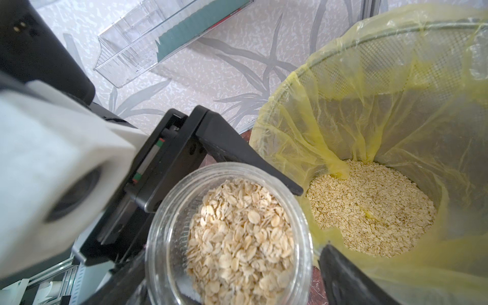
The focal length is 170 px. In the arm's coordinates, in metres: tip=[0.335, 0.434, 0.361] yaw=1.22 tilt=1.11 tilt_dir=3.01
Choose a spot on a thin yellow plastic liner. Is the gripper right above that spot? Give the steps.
Thin yellow plastic liner: at (385, 97)
Where the gripper would land: (239, 251)
Error right in the picture ~ 0.176 m
Error up in the picture ~ 0.200 m
Picture right, in the arm's axes = (cos(yaw), sin(yaw)) = (cos(1.22), sin(1.22)) = (0.344, 0.939)
Picture up, in the arm's axes = (-sin(yaw), cos(yaw)) = (-0.939, 0.344)
Move = error right * picture right + error up * picture up = 0.176 * (0.344, 0.939) + 0.200 * (-0.939, 0.344) = (-0.127, 0.234) m
Target = tip + move = (0.335, 0.434) + (-0.127, 0.234) = (0.208, 0.668) m
Length of the move = sqrt((-0.127)**2 + 0.234**2) = 0.266 m
Lined up (within 0.02 m)? 0.266 >= 0.02, so no
